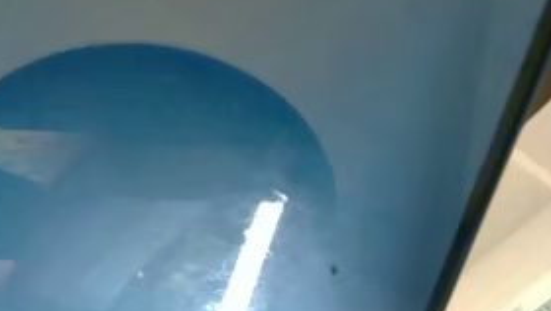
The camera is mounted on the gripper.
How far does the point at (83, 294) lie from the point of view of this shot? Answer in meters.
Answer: The depth is 0.08 meters.
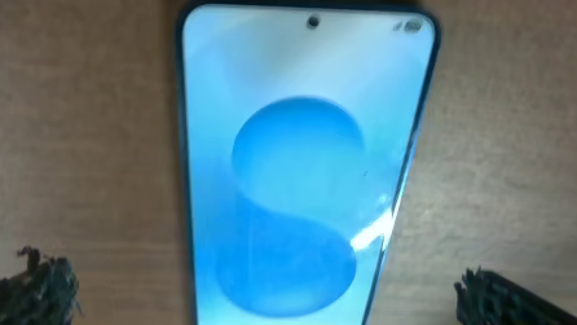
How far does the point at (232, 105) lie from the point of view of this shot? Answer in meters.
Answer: The depth is 0.13 meters.
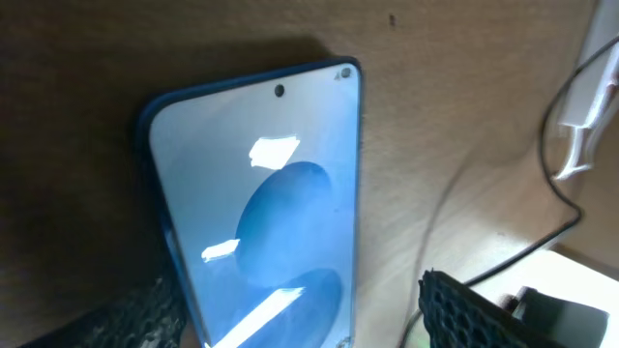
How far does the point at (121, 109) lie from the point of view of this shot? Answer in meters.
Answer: The depth is 0.08 meters.
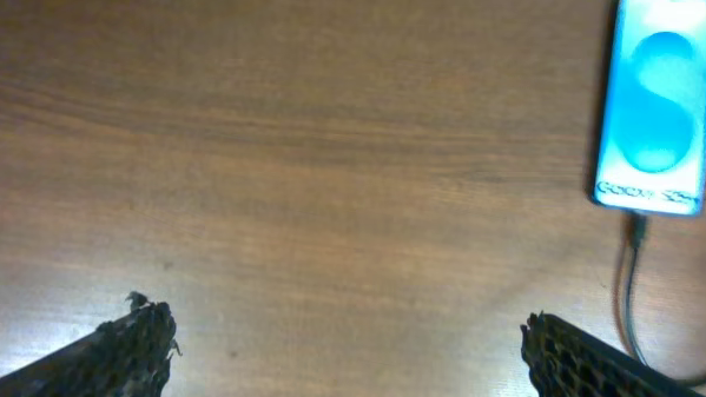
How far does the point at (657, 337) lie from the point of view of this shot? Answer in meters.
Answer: The depth is 0.28 meters.
